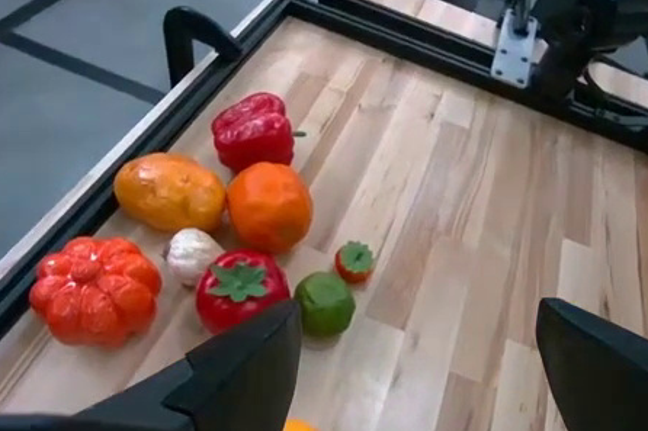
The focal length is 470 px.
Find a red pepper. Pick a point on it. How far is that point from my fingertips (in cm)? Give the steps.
Where the fingertips would meet: at (425, 323), depth ~ 11.0 cm
Red pepper: at (253, 129), depth ~ 42.2 cm
Ahead = object depth - fingertip depth = 42.2 - 11.0 = 31.2 cm
Right of the fingertips ~ -12.5 cm
Down from the fingertips ~ -11.9 cm
Straight-line distance = sqrt(ahead**2 + right**2 + down**2) = sqrt(31.2**2 + (-12.5)**2 + (-11.9)**2) = 35.7 cm
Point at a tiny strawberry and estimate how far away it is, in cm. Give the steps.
Pixel: (355, 260)
Edges: (353, 241), (353, 283)
Span in the image = 283 - 241 = 42 px
True span ~ 3.6 cm
Distance from the camera = focal length * true span / span in the image = 470 * 3.6 / 42 = 40.3 cm
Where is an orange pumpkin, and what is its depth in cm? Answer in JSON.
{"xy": [95, 289], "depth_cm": 31.1}
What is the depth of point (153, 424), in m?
0.053
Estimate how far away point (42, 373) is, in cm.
32.7
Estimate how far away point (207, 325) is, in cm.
33.5
